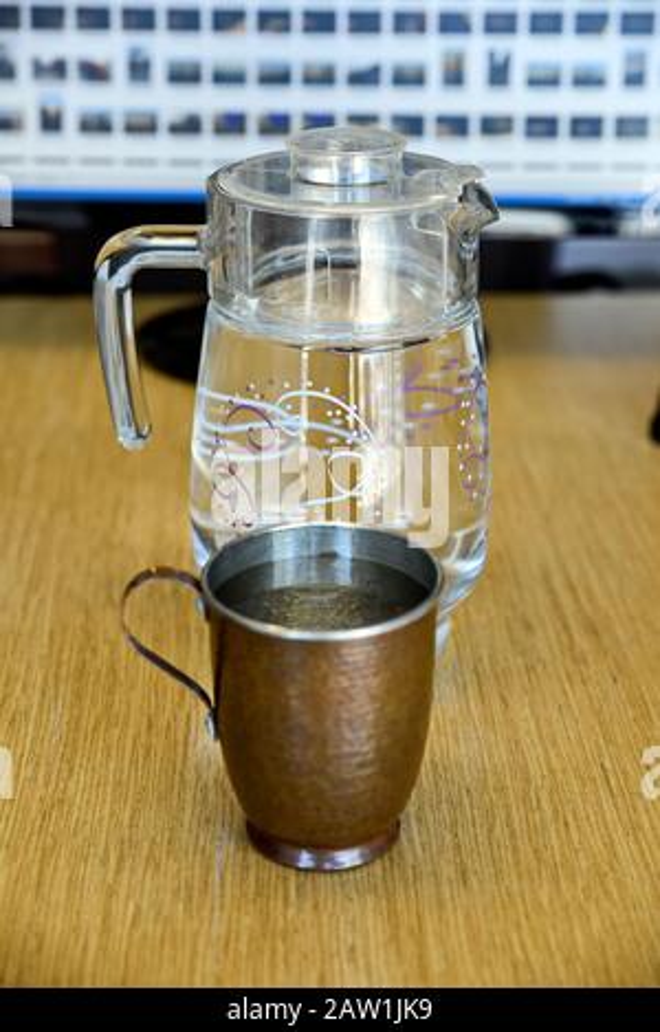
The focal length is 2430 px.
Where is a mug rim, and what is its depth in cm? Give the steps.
Position in the image: (311, 632)
Opposite edges: (203, 586), (438, 595)
Apparent size = √((438 - 203)² + (595 - 586)²) = 235 px
Actual size ≈ 8.1 cm
Distance from the camera = focal length × actual size / apparent size = 2430 × 8.1 / 235 = 83.8 cm
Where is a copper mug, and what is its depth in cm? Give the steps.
Position in the image: (317, 683)
Opposite edges: (304, 524), (331, 868)
Apparent size = √((331 - 304)² + (868 - 524)²) = 345 px
Actual size ≈ 12.2 cm
Distance from the camera = focal length × actual size / apparent size = 2430 × 12.2 / 345 = 85.9 cm
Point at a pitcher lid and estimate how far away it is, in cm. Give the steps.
Position in the image: (344, 174)
Opposite edges: (210, 179), (482, 174)
Apparent size = √((482 - 210)² + (179 - 174)²) = 272 px
Actual size ≈ 10.9 cm
Distance from the camera = focal length × actual size / apparent size = 2430 × 10.9 / 272 = 97.4 cm
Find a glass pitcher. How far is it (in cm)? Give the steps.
Position in the image: (328, 344)
Opposite edges: (289, 141), (443, 612)
Apparent size = √((443 - 289)² + (612 - 141)²) = 496 px
Actual size ≈ 20.0 cm
Distance from the camera = focal length × actual size / apparent size = 2430 × 20.0 / 496 = 98.0 cm
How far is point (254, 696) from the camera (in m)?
0.85
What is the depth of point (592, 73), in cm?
127.5
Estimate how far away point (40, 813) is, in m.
0.92
